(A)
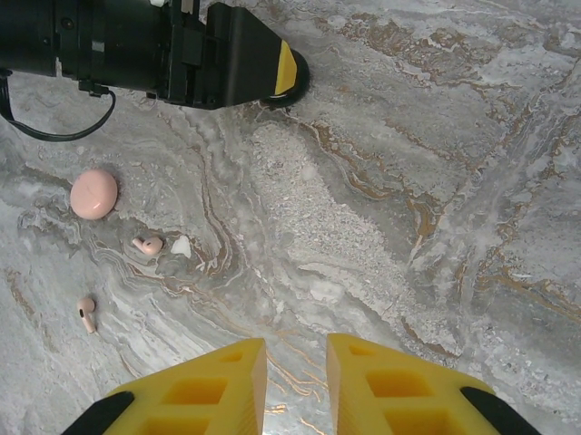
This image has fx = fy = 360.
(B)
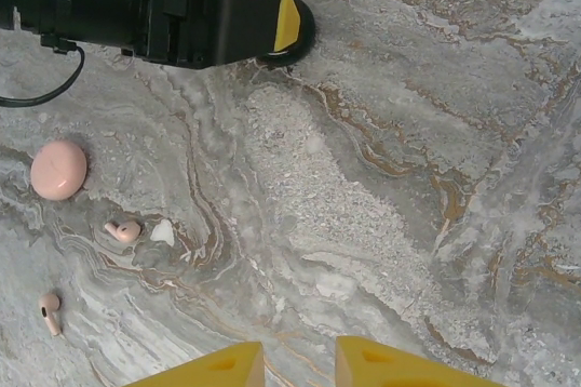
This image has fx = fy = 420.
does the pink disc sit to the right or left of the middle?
left
